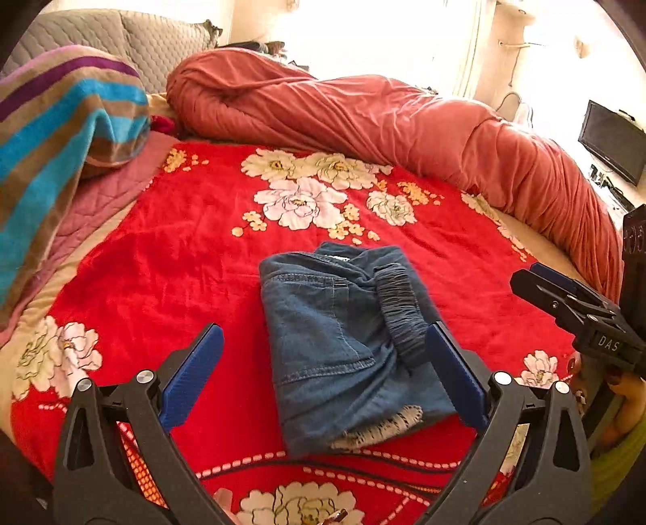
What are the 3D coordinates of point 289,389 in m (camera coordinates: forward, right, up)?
(0.156, -0.023, -0.091)

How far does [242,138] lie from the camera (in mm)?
580

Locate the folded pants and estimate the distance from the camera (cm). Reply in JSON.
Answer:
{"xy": [342, 343], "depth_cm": 18.9}

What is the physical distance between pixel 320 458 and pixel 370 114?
0.70 meters

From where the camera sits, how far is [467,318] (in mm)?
285

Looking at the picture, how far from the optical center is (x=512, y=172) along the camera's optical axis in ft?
1.85

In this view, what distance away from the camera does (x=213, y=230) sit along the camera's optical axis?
0.32 meters

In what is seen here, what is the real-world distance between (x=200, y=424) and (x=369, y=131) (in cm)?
65.7

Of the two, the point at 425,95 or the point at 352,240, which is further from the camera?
the point at 425,95

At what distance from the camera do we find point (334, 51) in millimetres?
1935

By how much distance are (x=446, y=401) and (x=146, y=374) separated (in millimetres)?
224

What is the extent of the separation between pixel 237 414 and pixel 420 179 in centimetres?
63.0

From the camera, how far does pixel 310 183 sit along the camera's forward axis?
46.7 cm

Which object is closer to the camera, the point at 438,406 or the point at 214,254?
the point at 438,406

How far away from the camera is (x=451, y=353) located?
83 mm

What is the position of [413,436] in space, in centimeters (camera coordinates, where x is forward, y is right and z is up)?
(16.7, 8.0, -15.7)

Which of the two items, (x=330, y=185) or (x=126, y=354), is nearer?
(x=126, y=354)

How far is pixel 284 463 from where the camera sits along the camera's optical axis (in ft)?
0.46
